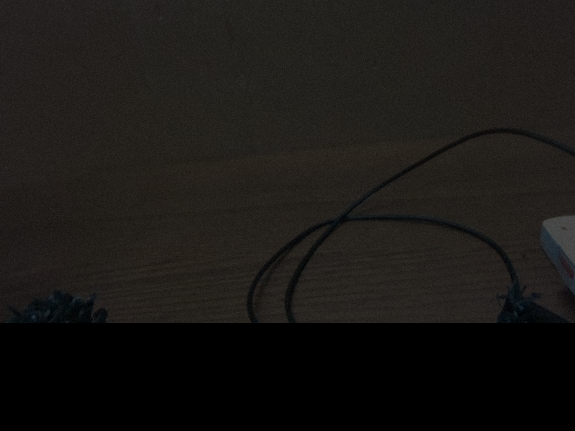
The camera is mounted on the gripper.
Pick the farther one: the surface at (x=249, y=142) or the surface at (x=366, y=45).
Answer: the surface at (x=249, y=142)
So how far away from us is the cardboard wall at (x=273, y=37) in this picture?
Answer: 59.3 centimeters
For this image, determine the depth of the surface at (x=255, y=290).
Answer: 37.8 centimeters
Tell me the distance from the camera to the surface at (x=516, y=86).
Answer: 56.9 centimeters
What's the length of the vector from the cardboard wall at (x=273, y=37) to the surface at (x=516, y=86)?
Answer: 34.4 centimeters
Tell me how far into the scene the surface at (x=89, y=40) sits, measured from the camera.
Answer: 63.5 centimeters
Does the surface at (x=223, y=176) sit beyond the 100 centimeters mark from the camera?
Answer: no
